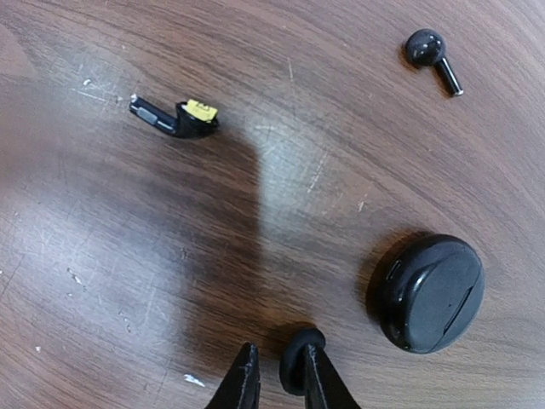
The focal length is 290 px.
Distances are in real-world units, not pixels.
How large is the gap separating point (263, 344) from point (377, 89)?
10.8 centimetres

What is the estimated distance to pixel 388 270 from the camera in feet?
0.32

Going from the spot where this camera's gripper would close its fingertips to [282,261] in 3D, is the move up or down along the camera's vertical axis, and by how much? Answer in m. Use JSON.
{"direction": "up", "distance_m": 0.034}

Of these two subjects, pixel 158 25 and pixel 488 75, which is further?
pixel 488 75

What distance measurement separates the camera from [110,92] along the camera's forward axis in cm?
8.7

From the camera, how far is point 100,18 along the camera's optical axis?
8.3 cm

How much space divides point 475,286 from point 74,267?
15.7 cm

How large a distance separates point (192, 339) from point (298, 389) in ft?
0.15

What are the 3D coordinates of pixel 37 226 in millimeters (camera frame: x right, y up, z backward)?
(-94, -9, -87)

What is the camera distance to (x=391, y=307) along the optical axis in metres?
0.09

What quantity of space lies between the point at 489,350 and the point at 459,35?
0.17m

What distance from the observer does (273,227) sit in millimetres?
100

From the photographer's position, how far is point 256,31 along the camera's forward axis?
9.3cm

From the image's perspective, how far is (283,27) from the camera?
94 mm

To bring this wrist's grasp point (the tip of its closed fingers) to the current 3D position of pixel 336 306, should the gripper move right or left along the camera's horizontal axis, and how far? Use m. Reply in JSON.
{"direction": "right", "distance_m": 0.022}

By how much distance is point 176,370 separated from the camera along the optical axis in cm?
9.9

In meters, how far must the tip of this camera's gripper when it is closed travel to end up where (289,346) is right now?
0.008

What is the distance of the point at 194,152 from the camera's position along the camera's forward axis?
0.09 m

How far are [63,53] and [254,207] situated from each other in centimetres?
10.0

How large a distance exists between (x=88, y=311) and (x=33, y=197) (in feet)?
0.17

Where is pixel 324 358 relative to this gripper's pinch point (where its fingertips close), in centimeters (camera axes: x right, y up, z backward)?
(1.3, 0.7, 1.3)

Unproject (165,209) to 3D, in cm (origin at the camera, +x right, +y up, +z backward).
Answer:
(-3.8, -0.2, -9.4)

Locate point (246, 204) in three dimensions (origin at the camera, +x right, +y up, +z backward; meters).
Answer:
(-0.010, 0.000, -0.098)
